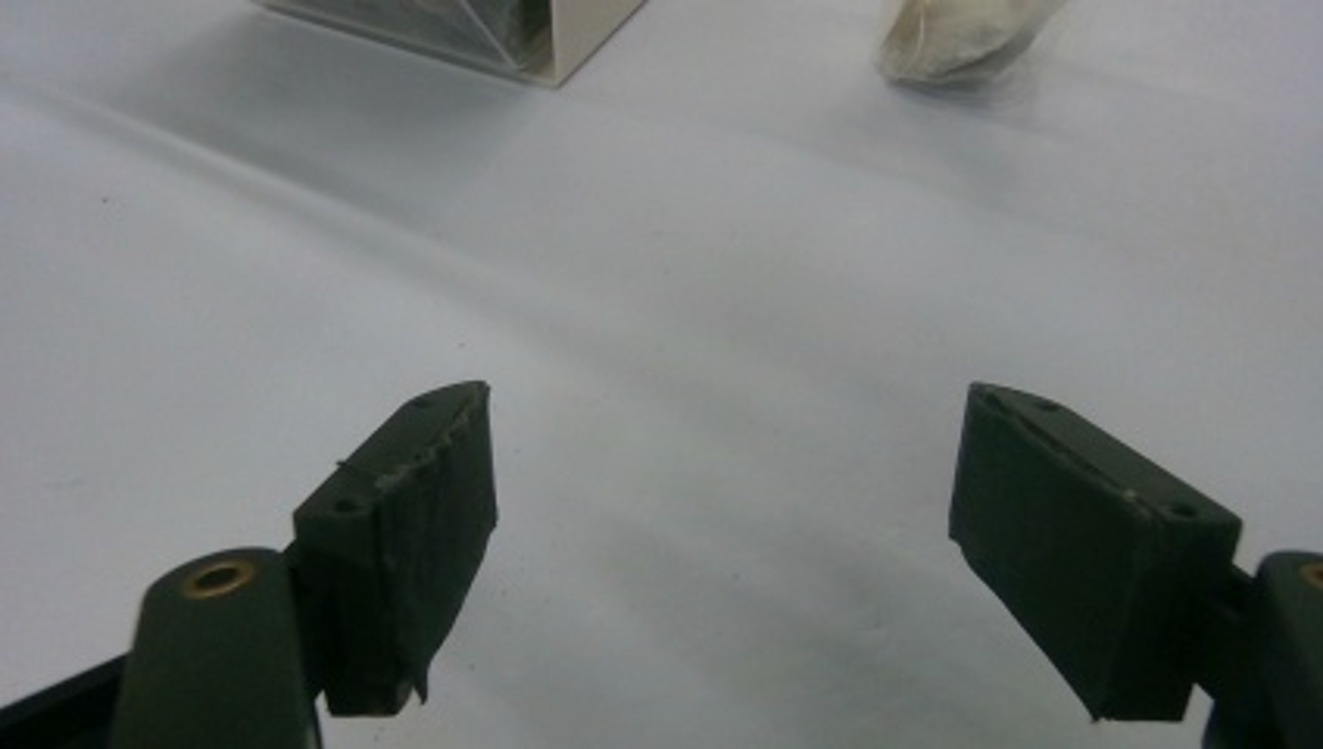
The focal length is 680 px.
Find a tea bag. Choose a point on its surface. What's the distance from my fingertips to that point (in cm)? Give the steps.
Where the fingertips would meet: at (714, 413), depth ≈ 11.2 cm
Tea bag: at (956, 39), depth ≈ 18.1 cm
Ahead = object depth - fingertip depth = 18.1 - 11.2 = 6.9 cm
Right of the fingertips ≈ 7.1 cm
Down from the fingertips ≈ -9.7 cm
Total distance = √(ahead² + right² + down²) = √(6.9² + 7.1² + (-9.7)²) = 13.9 cm
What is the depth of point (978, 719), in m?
0.11
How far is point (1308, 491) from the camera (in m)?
0.13
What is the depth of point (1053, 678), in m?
0.12
